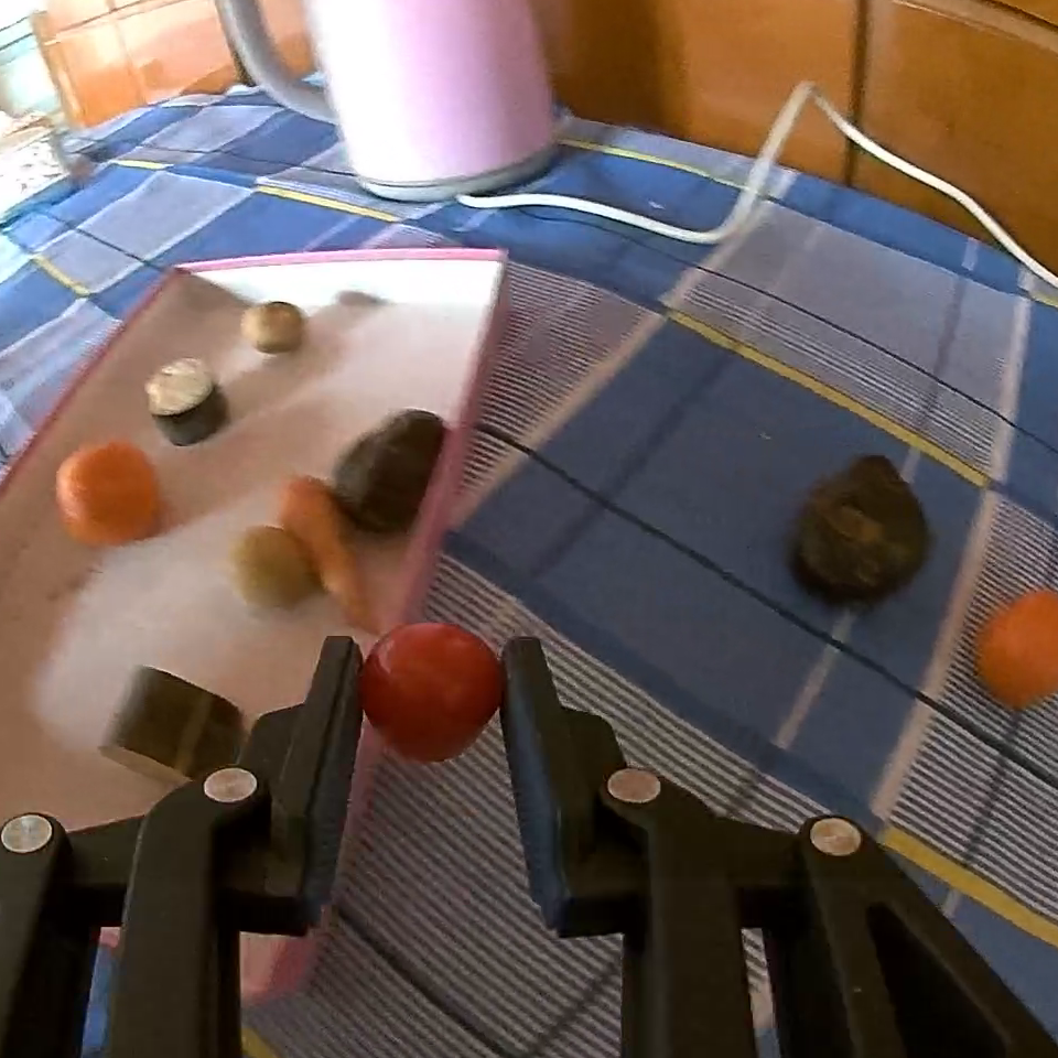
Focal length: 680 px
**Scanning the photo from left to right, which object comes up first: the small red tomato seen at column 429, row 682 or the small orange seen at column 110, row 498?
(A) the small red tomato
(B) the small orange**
B

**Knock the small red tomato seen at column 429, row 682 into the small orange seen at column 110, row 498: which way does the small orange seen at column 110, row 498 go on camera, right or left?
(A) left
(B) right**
A

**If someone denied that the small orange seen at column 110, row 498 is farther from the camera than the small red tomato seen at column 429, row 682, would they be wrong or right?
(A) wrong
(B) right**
A

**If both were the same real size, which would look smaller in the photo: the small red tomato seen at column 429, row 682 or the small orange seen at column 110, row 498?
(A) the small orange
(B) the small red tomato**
A

